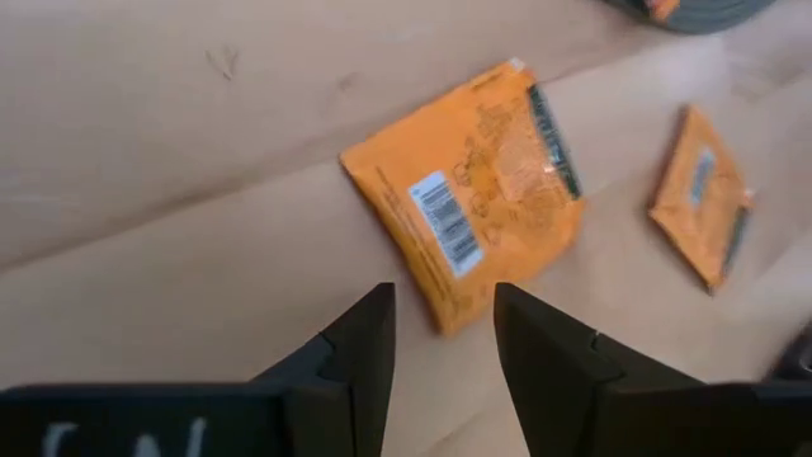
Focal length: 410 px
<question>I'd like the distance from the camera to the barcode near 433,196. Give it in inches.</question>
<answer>It's about 4.9 in away.</answer>
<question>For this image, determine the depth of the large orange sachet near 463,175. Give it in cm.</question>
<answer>It's roughly 13.2 cm from the lens.</answer>
